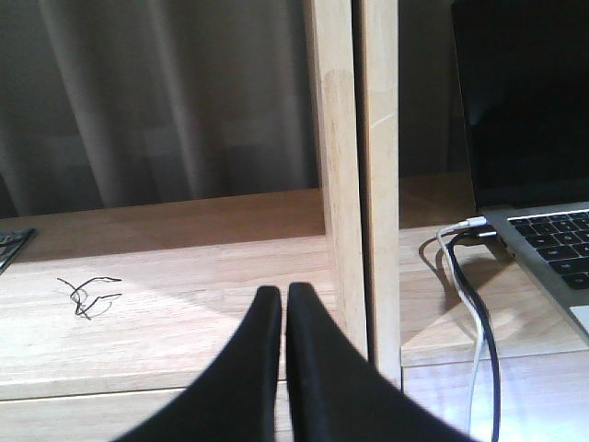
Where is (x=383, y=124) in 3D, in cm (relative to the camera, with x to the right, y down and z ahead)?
(5.7, -4.4, 26.0)

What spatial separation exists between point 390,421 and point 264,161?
62.4 cm

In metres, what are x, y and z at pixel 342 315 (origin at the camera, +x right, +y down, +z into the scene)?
(0.041, 0.079, 0.316)

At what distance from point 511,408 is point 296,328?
34.5cm

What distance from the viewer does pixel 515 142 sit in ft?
1.550

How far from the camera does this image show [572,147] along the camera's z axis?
0.471 m

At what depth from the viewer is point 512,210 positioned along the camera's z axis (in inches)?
18.17

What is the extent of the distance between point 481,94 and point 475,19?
7.7cm

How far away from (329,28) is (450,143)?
0.449 m

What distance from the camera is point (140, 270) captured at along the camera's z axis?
46.5 centimetres

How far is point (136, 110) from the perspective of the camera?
638mm

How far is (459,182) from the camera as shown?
569 millimetres

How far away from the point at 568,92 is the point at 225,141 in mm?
425

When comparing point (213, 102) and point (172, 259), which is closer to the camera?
point (172, 259)

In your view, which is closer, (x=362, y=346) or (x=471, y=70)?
(x=362, y=346)

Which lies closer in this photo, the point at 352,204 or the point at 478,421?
the point at 352,204

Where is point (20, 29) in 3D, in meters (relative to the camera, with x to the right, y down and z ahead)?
(-0.341, -0.223, 0.595)

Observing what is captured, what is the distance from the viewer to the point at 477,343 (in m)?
0.331

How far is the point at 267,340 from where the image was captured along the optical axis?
8.8 cm

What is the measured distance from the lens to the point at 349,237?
0.285 m

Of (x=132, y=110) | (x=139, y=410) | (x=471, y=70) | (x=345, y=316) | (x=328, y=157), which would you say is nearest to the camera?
(x=328, y=157)

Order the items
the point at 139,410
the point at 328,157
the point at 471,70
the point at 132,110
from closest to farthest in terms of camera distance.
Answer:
1. the point at 328,157
2. the point at 139,410
3. the point at 471,70
4. the point at 132,110

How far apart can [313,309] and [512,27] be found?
0.478m
